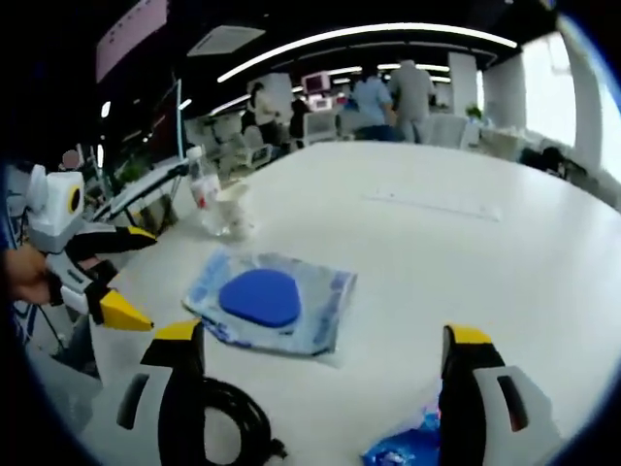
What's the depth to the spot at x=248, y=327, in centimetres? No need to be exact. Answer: About 20 centimetres.
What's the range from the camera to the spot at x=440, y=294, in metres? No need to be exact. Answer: 0.20 metres.
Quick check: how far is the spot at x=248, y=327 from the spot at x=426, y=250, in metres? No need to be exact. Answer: Best guess: 0.25 metres.
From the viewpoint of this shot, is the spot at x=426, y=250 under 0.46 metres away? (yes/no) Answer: yes
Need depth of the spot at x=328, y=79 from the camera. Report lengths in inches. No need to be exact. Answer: I'd say 100 inches.
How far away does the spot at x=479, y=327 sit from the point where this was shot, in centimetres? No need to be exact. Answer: Maybe 15 centimetres.
